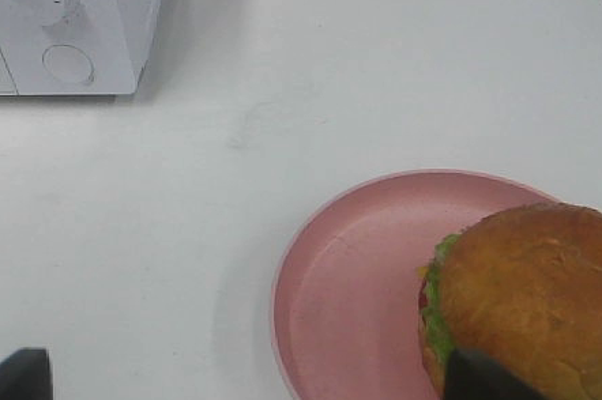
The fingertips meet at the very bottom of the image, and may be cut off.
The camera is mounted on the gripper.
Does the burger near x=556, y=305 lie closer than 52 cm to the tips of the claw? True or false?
True.
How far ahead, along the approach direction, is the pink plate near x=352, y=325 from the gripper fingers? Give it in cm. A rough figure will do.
25 cm.
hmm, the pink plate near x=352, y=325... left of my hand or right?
Right.
